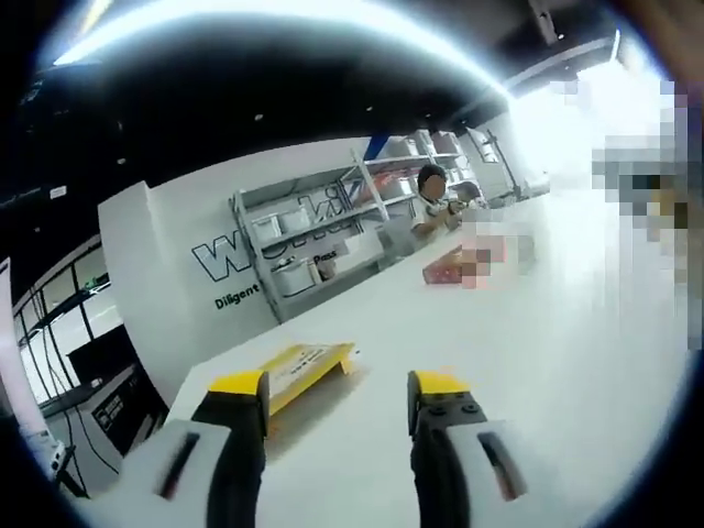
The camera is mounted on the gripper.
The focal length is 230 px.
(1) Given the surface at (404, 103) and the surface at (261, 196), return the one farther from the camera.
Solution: The surface at (404, 103)
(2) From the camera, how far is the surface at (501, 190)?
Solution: 3.76 m
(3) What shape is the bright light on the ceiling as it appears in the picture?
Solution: It appears as a long curved arc.
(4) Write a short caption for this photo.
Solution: A gripper reaches over a white table with packets on it, while a person stands near metal shelves in the background.
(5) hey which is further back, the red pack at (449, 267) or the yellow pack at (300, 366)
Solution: The red pack
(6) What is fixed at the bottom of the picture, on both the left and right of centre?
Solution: They are the two jaws of a gripper, black and grey with yellow tips.
